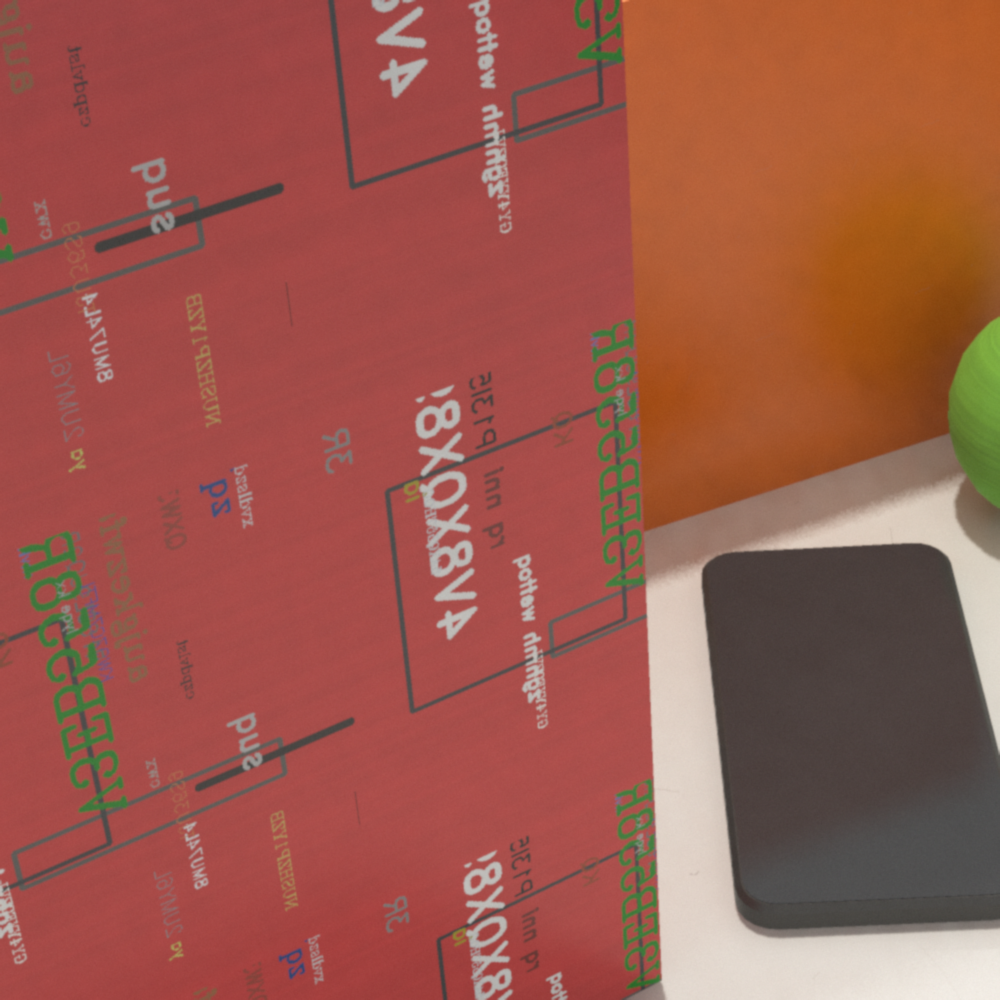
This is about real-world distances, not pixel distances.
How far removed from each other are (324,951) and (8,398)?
0.519 feet

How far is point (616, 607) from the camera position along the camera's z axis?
497 mm

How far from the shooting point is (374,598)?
1.509ft

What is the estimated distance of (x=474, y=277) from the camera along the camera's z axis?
1.431 ft

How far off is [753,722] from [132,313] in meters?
0.277

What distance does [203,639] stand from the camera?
442 mm

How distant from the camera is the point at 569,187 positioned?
43.8 centimetres

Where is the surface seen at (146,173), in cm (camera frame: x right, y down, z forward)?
(-5.8, -5.3, 39.0)

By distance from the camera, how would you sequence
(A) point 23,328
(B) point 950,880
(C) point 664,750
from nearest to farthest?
(A) point 23,328
(B) point 950,880
(C) point 664,750

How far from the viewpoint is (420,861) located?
0.501 metres

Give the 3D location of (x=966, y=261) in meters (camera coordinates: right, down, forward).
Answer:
(0.140, -0.072, 0.716)

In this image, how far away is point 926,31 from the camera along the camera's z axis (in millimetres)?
667

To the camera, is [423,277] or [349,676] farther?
[349,676]

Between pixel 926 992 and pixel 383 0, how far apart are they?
28.1cm

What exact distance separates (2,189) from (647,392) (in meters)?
0.336

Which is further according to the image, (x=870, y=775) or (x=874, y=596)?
(x=874, y=596)

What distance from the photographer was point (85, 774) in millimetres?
442
